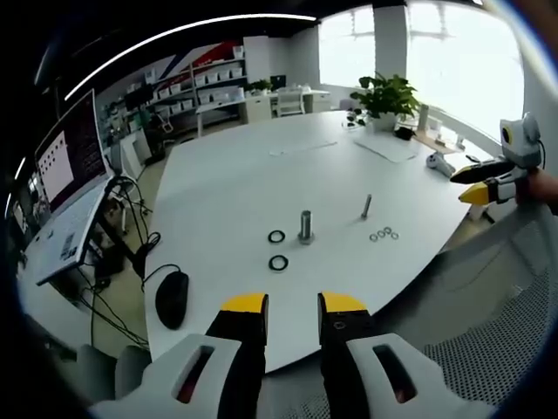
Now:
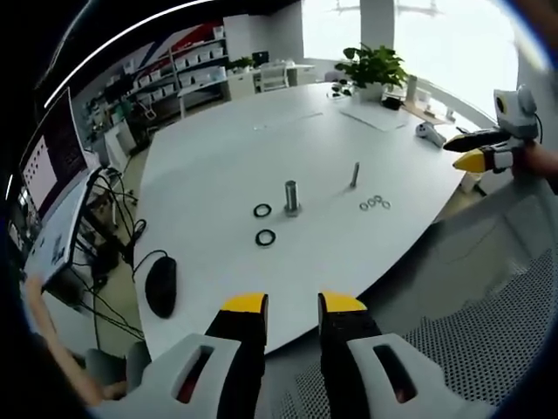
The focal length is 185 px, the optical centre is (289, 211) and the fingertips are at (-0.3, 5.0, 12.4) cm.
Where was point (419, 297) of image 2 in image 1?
[423, 324]
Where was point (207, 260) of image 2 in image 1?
[219, 279]
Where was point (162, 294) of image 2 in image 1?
[172, 307]
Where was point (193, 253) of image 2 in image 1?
[207, 270]
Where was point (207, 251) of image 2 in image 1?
[221, 271]
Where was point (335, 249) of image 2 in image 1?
[344, 277]
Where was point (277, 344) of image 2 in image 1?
[281, 363]
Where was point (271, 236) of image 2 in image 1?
[284, 262]
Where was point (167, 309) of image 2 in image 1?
[176, 321]
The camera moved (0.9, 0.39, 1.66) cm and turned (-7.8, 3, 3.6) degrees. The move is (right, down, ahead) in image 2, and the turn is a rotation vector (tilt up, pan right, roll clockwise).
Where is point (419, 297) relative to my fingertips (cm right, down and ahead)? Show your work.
In image 1: (423, 324)
Lens distortion: too large to triangulate
Depth by eye ≈ 21.9 cm
Right of the camera ≈ 21.0 cm
Down from the camera ≈ 13.7 cm
From the fingertips = (right, down, depth) − fingertips = (21.0, 13.7, 21.9) − (-0.3, 5.0, 12.4) = (21.3, 8.7, 9.5) cm
Between the fingers? no
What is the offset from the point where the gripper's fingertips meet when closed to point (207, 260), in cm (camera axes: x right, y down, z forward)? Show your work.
In image 1: (219, 279)
Lens distortion: small
Corrected for the turn = (219, 279) rotated by (7.8, -3, -3.6) degrees = (214, 257)
Shift in x = 214 − 207 = 7 px, too small to triangulate
Depth by eye ≈ 29.2 cm
Right of the camera ≈ -14.4 cm
Down from the camera ≈ 8.5 cm
From the fingertips = (right, down, depth) − fingertips = (-14.4, 8.5, 29.2) − (-0.3, 5.0, 12.4) = (-14.1, 3.5, 16.8) cm
Between the fingers? no
